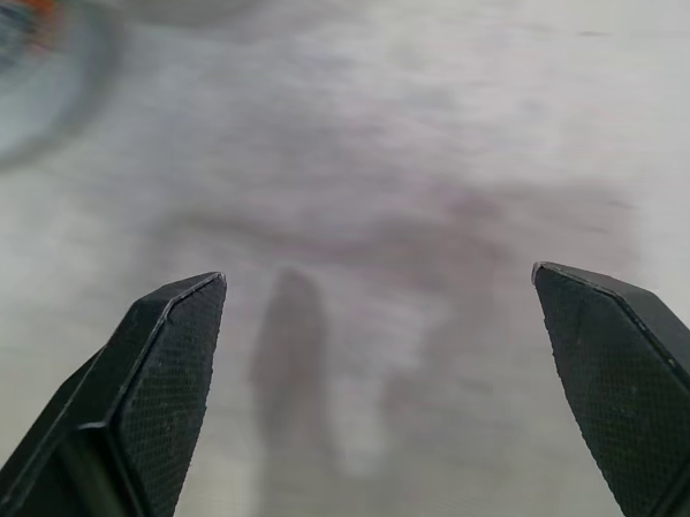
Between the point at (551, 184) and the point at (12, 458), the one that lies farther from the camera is the point at (551, 184).
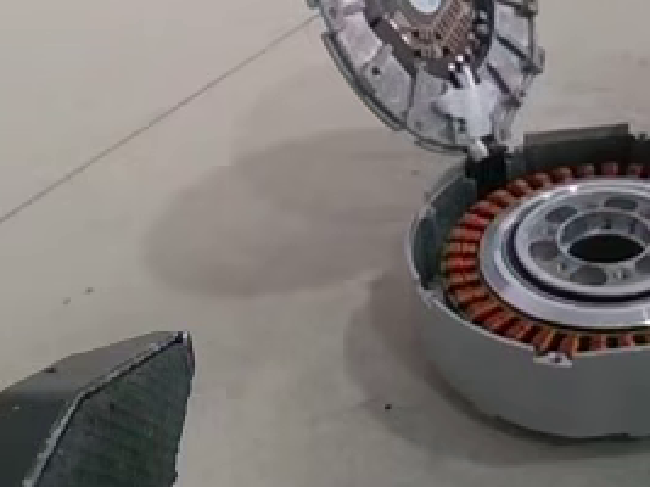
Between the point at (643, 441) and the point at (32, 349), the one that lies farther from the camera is the point at (32, 349).
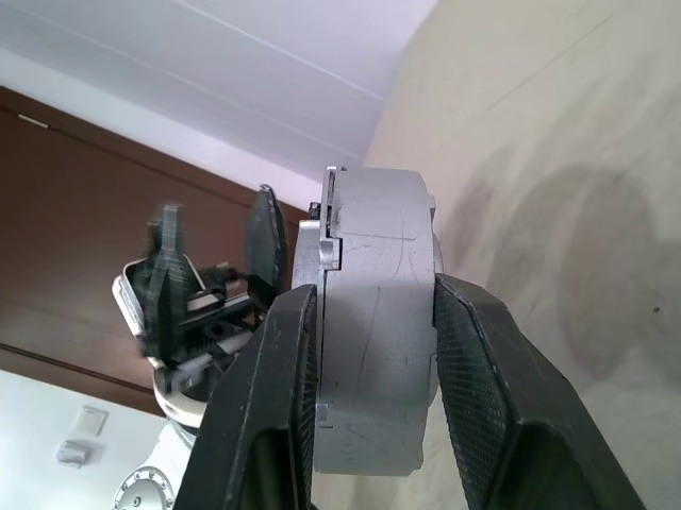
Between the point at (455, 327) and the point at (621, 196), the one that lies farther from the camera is the point at (621, 196).
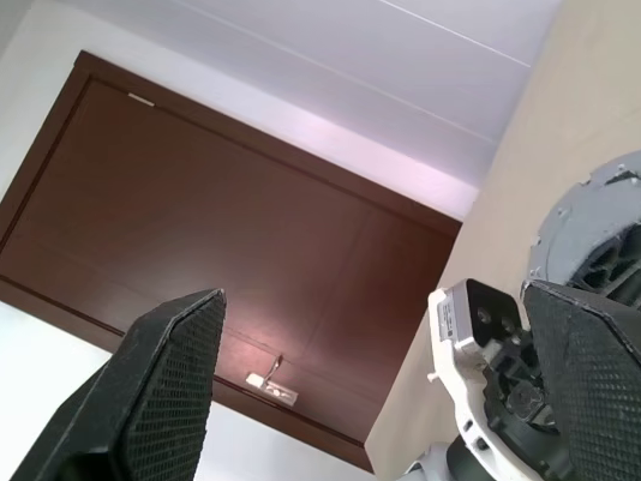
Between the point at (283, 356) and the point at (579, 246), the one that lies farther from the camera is the point at (283, 356).
